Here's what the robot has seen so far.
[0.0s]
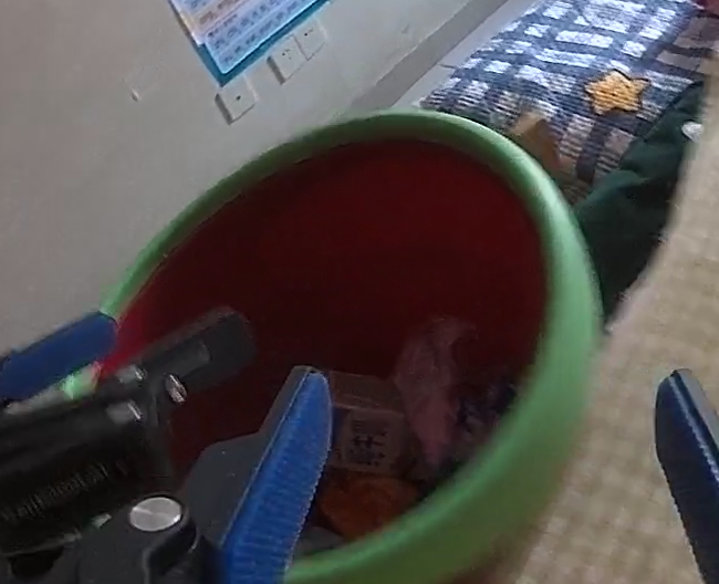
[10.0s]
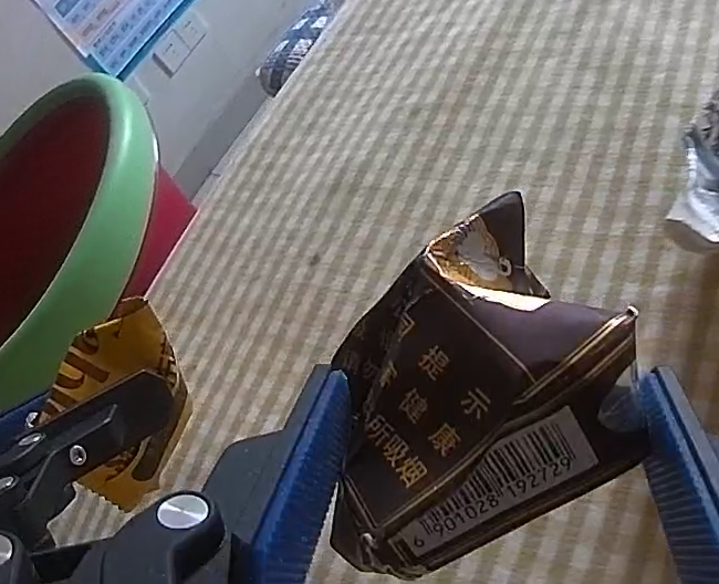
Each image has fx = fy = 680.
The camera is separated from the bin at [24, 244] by 462 mm.
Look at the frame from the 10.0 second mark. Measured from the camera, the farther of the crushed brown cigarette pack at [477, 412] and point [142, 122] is point [142, 122].
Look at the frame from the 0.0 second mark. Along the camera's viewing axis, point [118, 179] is 1473 mm out.
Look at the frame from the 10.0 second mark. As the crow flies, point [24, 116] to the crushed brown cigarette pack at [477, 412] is 423 mm.
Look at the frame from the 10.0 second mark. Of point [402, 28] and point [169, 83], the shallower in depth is point [402, 28].
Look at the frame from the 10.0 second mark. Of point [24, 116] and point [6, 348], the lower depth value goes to point [6, 348].
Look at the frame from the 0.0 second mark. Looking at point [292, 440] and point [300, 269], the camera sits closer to point [292, 440].
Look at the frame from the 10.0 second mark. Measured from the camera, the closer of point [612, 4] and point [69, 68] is point [612, 4].
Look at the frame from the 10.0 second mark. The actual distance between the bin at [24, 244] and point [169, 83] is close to 1381 mm.
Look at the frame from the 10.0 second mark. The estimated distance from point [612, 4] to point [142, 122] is 240 mm.
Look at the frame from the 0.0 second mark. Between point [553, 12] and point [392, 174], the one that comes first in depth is point [392, 174].
